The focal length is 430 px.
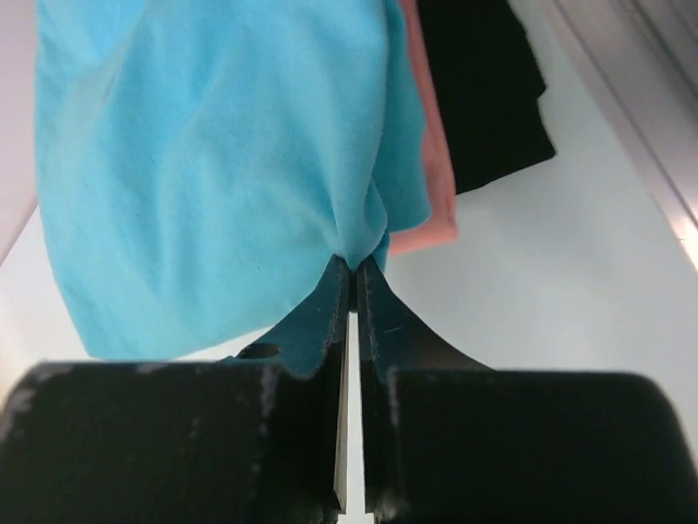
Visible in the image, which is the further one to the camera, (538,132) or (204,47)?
(538,132)

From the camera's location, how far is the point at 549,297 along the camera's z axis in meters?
0.24

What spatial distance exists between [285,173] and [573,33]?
178mm

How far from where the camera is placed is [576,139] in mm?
232

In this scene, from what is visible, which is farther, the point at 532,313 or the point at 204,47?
the point at 532,313

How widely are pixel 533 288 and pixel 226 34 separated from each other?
0.678ft

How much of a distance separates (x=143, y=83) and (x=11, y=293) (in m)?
0.48

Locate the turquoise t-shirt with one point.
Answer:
(197, 164)

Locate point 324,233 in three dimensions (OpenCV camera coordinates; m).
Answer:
(-0.013, -0.010, 0.163)

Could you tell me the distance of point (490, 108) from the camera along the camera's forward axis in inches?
9.55

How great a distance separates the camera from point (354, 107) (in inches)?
5.98

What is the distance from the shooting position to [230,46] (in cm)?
18.5

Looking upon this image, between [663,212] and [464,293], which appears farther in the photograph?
[464,293]

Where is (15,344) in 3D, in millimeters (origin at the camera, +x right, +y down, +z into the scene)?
(-447, 112, 540)

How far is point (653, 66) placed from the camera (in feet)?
0.68

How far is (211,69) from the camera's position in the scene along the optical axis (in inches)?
7.51

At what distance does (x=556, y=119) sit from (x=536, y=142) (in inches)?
0.64

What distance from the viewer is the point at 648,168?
21.3cm
